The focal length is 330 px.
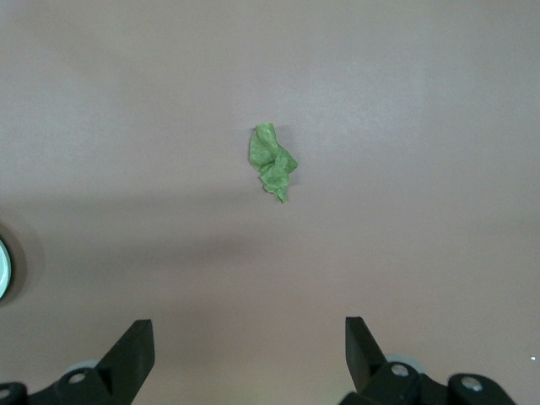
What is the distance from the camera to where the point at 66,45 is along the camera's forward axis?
0.56 metres

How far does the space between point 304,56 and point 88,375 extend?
556mm

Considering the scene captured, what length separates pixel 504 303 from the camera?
625 mm

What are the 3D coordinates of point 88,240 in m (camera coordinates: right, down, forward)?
(-0.352, 0.069, 0.622)

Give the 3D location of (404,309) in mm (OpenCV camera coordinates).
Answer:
(258, 205, 633)

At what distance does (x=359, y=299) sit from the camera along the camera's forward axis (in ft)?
2.07

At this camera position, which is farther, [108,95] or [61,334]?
[61,334]

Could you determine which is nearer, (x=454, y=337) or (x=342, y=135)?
(x=342, y=135)

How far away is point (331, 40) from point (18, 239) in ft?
2.26

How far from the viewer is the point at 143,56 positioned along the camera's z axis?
1.839ft

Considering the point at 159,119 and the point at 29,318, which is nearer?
the point at 159,119

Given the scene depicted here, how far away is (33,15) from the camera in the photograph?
1.815 ft

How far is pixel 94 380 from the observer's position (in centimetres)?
10.2

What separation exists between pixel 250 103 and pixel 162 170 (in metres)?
0.20

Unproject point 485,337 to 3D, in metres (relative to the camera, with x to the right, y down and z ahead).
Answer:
(0.422, 0.265, 0.639)

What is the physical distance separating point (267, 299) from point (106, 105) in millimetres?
462

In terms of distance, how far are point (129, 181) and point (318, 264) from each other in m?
0.38

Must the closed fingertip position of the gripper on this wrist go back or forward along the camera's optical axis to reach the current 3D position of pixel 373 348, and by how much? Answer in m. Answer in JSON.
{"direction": "back", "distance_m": 0.044}

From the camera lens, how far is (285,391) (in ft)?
2.21

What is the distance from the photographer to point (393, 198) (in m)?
0.59

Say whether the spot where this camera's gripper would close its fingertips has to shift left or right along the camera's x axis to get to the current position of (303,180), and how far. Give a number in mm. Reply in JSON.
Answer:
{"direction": "right", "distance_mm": 68}

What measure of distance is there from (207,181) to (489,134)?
0.51 m

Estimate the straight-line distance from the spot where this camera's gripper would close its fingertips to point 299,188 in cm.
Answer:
44.6

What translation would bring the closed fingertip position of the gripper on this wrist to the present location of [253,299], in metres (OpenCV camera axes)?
(-0.025, 0.128, 0.472)

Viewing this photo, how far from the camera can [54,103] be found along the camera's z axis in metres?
0.58
